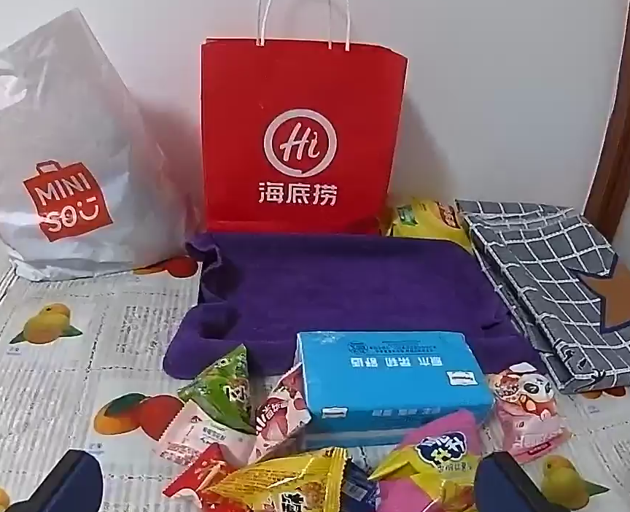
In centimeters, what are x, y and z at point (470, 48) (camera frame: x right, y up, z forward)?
(23.3, 31.8, 59.5)

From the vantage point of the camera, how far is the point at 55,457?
29.3 centimetres

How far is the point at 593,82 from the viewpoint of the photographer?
2.088ft

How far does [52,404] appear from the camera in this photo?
339mm

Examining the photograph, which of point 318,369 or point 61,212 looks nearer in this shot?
point 318,369

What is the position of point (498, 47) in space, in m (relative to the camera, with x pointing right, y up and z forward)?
(0.281, 0.329, 0.598)

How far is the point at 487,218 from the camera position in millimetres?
635

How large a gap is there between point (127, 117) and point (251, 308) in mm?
254

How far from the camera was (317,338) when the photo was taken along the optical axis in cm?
36.8

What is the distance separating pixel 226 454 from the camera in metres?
0.300

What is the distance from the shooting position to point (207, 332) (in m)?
0.407

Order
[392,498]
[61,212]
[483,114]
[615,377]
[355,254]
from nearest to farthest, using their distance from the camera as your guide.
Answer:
[392,498]
[615,377]
[61,212]
[355,254]
[483,114]

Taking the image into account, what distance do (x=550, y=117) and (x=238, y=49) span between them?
1.715ft

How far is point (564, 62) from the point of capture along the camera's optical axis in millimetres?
616

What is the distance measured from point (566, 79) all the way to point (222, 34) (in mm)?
547

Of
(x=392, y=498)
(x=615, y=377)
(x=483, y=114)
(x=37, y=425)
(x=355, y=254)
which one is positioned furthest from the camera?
(x=483, y=114)

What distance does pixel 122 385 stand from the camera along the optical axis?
14.61 inches

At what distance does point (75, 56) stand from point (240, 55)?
0.174 meters

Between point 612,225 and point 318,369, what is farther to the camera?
point 612,225

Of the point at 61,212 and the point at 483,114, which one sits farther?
the point at 483,114

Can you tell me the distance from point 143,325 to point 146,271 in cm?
10.4

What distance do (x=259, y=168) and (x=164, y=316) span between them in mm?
206

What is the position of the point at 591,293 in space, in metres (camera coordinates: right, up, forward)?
(0.395, -0.038, 0.551)
